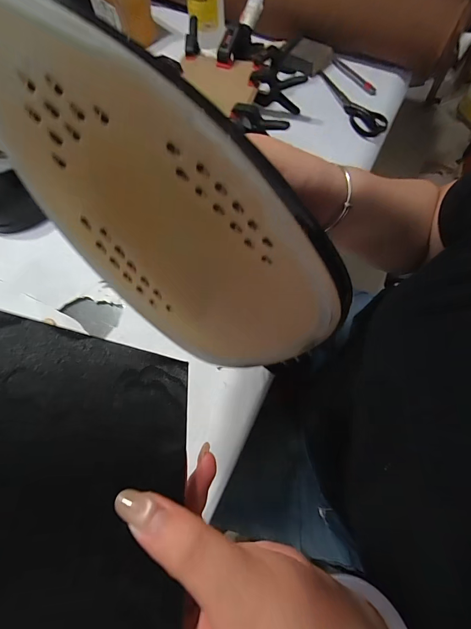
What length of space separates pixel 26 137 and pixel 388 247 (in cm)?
33.4

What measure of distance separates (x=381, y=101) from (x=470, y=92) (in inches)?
54.33

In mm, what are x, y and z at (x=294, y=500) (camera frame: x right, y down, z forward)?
(96, 303, 503)

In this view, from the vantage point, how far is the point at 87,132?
4.66 inches

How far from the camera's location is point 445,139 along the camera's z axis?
1.56m

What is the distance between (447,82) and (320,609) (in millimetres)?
2200

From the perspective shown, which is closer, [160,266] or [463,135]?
[160,266]

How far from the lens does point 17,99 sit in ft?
0.37

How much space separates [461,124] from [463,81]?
0.24 meters

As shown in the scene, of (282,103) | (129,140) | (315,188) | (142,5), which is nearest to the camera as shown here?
(129,140)

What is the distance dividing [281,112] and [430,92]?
1501 millimetres

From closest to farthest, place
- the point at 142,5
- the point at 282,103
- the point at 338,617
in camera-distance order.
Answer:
the point at 338,617 < the point at 282,103 < the point at 142,5

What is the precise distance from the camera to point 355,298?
63.9 centimetres

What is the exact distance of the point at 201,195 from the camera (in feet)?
0.43

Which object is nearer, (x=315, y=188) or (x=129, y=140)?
(x=129, y=140)

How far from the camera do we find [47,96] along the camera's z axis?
0.11 metres

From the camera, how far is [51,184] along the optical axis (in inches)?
5.24

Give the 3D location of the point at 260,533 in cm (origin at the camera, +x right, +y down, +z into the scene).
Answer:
(4.1, 35.8, 50.4)

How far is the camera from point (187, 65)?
0.61 m

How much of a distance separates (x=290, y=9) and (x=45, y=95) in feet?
2.60

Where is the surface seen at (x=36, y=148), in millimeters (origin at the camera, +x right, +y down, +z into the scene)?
(-80, -66, 123)

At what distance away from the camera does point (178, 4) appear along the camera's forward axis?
30.34 inches

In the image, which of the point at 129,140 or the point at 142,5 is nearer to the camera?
the point at 129,140
